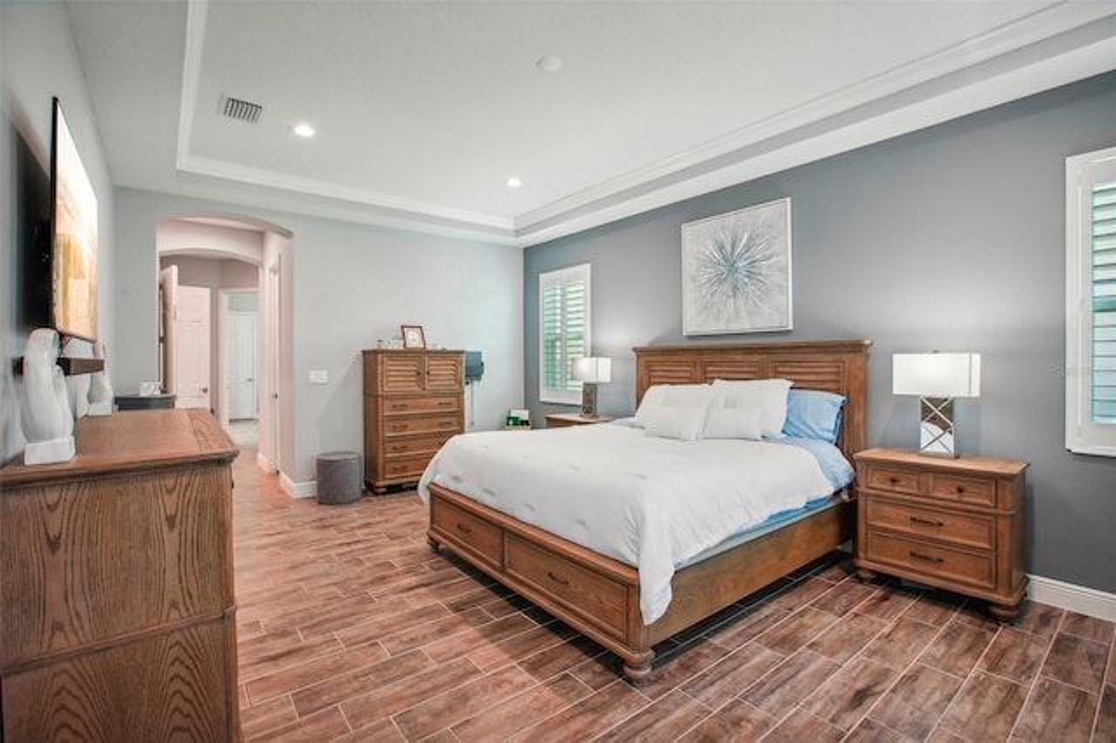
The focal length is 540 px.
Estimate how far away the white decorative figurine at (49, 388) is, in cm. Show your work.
Edge pixels: (46, 328), (50, 463)
Physical size ~ 32.2 cm
Size in the image = sqrt((50 - 46)**2 + (463 - 328)**2) = 135 px
Distance from the camera = focal length * physical size / size in the image = 540 * 32.2 / 135 = 128.8 cm
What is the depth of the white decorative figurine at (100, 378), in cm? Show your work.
Edge pixels: (102, 342), (100, 415)
Physical size ~ 35.0 cm
Size in the image = sqrt((102 - 100)**2 + (415 - 342)**2) = 73 px
Distance from the camera = focal length * physical size / size in the image = 540 * 35.0 / 73 = 258.9 cm
